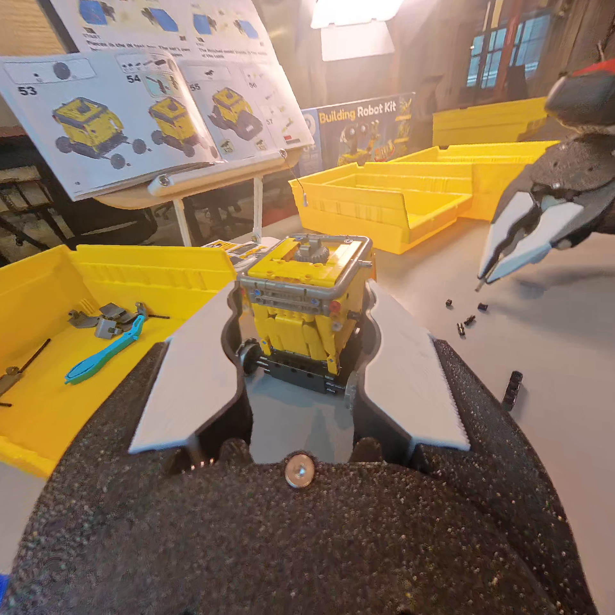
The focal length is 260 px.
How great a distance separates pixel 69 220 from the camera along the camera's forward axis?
1783 mm

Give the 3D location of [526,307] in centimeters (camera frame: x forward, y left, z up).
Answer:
(29.0, -24.6, 0.1)

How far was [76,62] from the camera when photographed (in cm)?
26.6

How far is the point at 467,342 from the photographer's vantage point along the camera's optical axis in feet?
0.854

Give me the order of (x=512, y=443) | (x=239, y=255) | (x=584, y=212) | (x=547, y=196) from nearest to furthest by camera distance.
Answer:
(x=512, y=443), (x=584, y=212), (x=547, y=196), (x=239, y=255)

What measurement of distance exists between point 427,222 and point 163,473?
1.478 feet

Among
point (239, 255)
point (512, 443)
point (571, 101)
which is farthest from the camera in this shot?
point (239, 255)

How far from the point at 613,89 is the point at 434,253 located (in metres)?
0.244

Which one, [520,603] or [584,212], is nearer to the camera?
[520,603]

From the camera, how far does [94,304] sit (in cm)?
39.9

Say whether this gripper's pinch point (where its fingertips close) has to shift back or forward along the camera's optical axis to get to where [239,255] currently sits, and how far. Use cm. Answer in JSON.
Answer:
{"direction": "forward", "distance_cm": 33.4}

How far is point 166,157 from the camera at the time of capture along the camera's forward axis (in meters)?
0.303

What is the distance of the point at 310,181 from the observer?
0.579 meters

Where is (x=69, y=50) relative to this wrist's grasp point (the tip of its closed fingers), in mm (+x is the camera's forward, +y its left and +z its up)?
(119, 250, 257)

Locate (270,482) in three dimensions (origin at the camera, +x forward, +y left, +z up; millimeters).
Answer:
(50, 7, -34)

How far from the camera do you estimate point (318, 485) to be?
0.051 meters

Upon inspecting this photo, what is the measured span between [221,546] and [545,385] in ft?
0.885

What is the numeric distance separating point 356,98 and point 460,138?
1.638 feet

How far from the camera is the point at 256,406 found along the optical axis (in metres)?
0.230

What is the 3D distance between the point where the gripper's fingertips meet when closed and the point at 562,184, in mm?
301

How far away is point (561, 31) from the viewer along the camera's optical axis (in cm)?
376.3

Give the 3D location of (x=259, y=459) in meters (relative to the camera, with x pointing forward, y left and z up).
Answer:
(0.193, 0.036, -0.114)

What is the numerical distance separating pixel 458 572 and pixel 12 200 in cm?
447.9

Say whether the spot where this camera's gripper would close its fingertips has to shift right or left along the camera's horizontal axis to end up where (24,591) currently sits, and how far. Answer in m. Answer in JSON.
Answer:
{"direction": "left", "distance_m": 0.045}

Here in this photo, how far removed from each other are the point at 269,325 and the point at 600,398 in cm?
26.0

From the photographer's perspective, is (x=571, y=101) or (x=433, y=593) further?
(x=571, y=101)

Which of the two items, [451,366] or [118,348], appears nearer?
[451,366]
